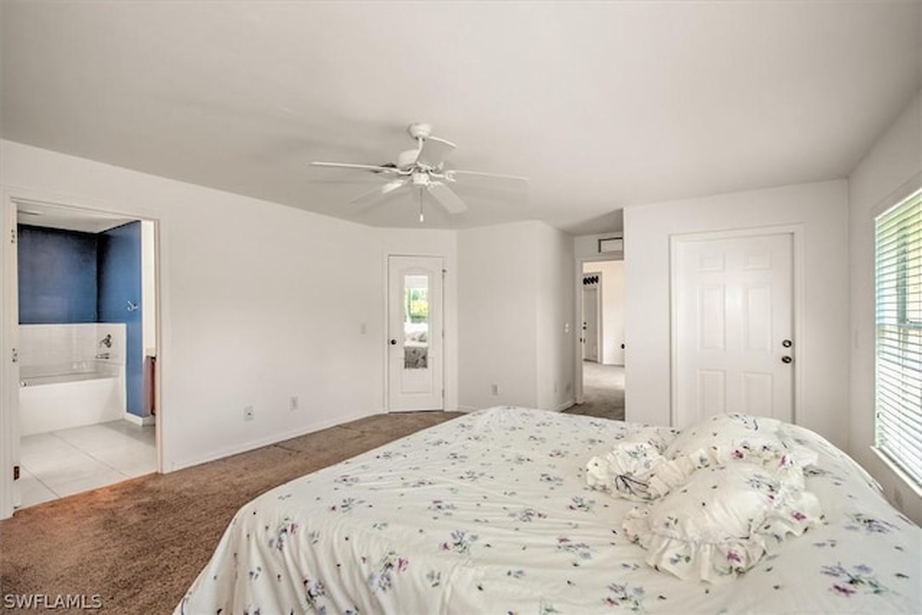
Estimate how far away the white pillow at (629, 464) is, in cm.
162.8
